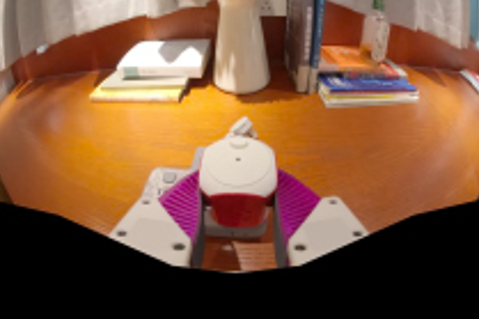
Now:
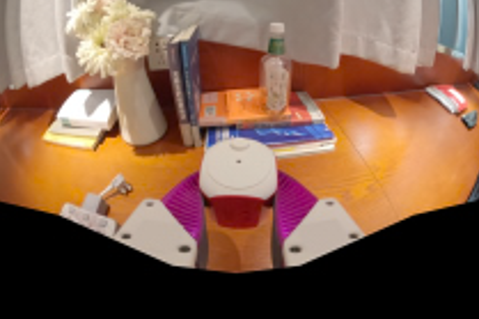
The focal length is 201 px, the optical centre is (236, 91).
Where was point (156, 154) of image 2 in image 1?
[270, 101]
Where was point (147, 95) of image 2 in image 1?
[260, 35]
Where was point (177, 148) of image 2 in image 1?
[290, 94]
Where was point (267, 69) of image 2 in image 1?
[371, 23]
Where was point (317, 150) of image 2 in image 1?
[407, 99]
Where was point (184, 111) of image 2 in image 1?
[309, 50]
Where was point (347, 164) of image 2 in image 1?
[429, 112]
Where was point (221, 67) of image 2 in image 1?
hidden
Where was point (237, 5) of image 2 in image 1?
out of view
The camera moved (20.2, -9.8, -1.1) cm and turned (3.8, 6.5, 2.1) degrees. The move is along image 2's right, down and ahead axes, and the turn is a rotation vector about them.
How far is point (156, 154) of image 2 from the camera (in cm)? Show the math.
In image 1: (270, 101)
Lens distortion: too large to triangulate
Depth ≈ 41.3 cm
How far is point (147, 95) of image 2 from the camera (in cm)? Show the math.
In image 1: (260, 35)
Lens distortion: too large to triangulate
Depth ≈ 42.6 cm
